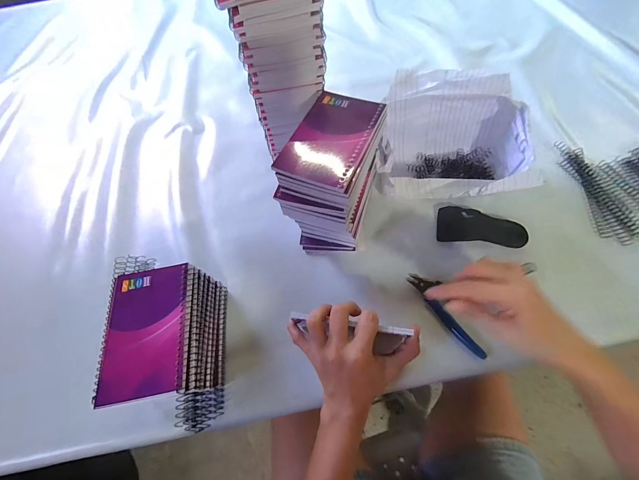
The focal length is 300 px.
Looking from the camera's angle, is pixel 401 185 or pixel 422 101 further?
pixel 422 101

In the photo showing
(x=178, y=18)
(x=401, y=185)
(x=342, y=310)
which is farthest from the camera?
(x=178, y=18)

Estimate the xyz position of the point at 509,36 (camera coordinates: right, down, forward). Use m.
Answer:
(0.419, -0.448, 0.645)

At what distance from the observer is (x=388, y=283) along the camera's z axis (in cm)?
41.8

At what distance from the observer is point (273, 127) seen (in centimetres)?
43.6

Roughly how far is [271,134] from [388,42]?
0.463 meters

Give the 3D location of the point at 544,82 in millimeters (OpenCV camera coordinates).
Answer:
(444, -310, 578)

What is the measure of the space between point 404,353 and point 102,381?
0.301 metres

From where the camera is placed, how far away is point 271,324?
0.406 m

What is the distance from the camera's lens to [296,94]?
394 mm

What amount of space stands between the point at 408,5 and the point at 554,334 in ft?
2.785

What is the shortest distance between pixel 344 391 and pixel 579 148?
530 millimetres

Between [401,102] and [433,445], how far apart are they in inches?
21.33

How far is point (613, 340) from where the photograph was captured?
34.9 cm

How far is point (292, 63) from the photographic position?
351 millimetres

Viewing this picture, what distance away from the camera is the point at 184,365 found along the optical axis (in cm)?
28.7

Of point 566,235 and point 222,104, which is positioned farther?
point 222,104

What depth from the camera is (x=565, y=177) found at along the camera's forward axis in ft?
1.520

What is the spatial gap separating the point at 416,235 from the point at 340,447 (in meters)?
0.284

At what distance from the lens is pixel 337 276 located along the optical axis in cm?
42.8

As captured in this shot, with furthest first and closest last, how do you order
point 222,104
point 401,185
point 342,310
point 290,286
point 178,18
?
1. point 178,18
2. point 222,104
3. point 290,286
4. point 401,185
5. point 342,310

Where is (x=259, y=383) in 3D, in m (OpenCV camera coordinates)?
(-0.074, 0.177, 0.369)

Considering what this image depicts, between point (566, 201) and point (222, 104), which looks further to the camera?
point (222, 104)
